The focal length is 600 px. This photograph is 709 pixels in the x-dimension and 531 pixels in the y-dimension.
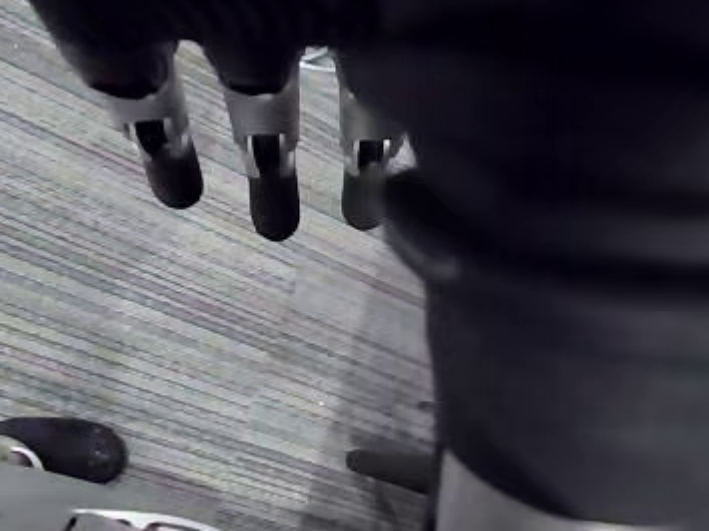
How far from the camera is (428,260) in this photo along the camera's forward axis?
2.57 inches

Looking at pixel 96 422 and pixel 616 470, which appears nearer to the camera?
pixel 616 470

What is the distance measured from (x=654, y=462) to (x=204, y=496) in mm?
564

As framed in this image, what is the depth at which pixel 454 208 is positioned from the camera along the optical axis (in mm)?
63

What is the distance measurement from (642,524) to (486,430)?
0.025m

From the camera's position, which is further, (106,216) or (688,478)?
(106,216)

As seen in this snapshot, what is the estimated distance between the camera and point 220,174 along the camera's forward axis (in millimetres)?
625

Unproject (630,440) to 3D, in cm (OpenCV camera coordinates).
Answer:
(3.1, 2.0, 6.8)

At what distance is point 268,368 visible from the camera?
0.610 meters

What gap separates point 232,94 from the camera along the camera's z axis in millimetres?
144

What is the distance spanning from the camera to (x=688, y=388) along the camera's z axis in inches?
2.60

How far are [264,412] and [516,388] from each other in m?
0.565

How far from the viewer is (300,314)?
63.3cm

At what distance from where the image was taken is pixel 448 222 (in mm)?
63

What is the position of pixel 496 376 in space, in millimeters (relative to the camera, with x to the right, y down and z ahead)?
(15, 12, 65)

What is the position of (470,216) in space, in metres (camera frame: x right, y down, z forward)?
(0.012, -0.005, 0.062)

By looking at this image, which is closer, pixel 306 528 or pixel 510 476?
pixel 510 476

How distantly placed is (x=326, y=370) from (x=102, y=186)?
0.286 m

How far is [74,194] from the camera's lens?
22.15 inches

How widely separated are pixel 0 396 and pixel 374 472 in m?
0.364

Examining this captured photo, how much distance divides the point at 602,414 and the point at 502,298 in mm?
19
